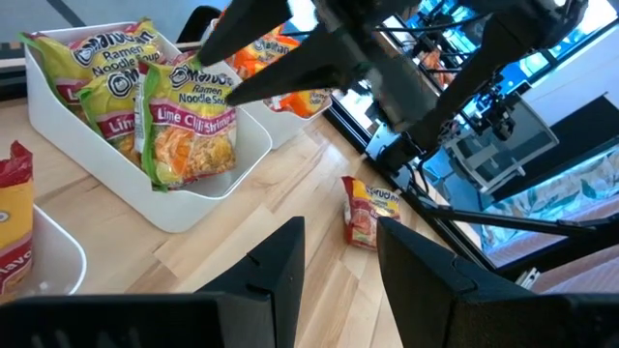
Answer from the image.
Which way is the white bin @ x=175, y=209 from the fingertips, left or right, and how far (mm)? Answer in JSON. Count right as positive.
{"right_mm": -135}
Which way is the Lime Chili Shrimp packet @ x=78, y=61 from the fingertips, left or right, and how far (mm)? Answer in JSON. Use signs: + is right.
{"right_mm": -200}
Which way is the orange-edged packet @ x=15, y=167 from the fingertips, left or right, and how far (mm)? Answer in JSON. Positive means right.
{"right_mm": -150}
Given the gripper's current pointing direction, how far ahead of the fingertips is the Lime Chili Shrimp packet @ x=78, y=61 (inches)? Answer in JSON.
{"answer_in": 6.7}
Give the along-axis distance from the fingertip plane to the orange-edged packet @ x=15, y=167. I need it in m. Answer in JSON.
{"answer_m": 0.042}
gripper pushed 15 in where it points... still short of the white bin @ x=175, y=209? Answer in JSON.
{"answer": false}
